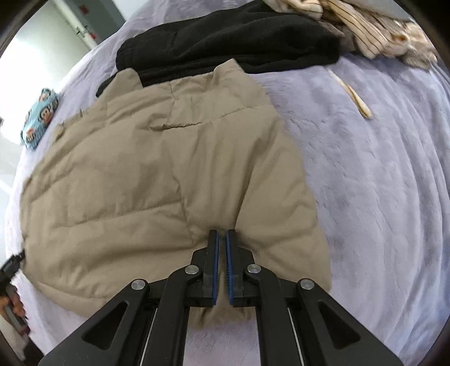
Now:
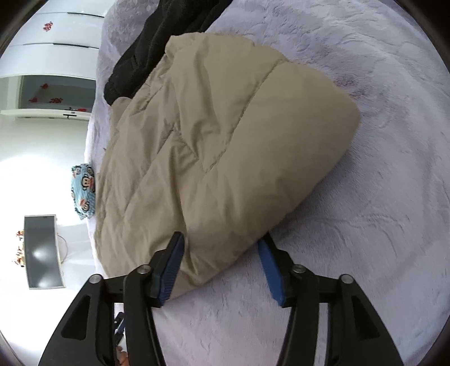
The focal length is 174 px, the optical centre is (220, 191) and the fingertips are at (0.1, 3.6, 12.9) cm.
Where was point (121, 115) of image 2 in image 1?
[121, 95]
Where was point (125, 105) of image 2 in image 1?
[131, 85]
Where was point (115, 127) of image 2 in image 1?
[106, 101]
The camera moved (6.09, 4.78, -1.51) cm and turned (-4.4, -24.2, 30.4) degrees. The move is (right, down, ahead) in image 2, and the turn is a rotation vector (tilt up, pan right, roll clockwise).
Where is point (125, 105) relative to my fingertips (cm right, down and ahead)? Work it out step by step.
Match in image 1: (131, 85)
Lens distortion: large, but it mostly cancels out here
With the camera's turn undone = (131, 85) rotated by (4.4, 24.2, -30.4) degrees = (169, 121)
Disparity in x = 169 - 125 = 44 px
Pixels from centre = 169 - 220 = -51 px
Depth = (focal length * move right - pixels from centre * move ahead) / disparity = (174 * 6.09 - (-51) * (-1.51)) / 44 = (1059.66 - 77.01) / 44 = 982.65 / 44 = 22.3 cm
Right of the camera: about -15.3 cm
Down from the camera: about -13.9 cm
Offset = (right, down, depth) - fingertips = (-15.3, -13.9, 22.3) - (0.1, 3.6, 12.9) = (-15.4, -17.5, 9.4) cm
Would the fingertips close on that exact spot? no
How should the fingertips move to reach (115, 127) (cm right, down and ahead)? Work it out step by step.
Match in image 1: (106, 101)
Lens distortion: too large to triangulate
Depth: about 23.0 cm
Right of the camera: about -17.1 cm
Down from the camera: about -10.4 cm
Offset = (right, down, depth) - fingertips = (-17.1, -10.4, 23.0) - (0.1, 3.6, 12.9) = (-17.2, -14.0, 10.1) cm
Would the fingertips close on that exact spot? no
